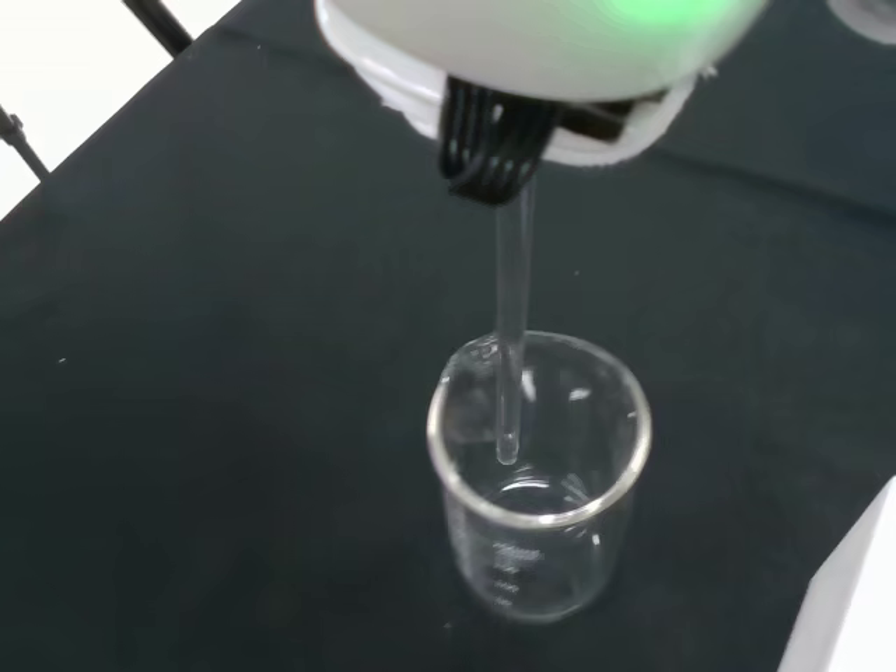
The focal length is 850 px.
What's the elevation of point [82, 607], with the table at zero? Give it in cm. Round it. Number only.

0

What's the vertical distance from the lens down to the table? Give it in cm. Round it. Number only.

33

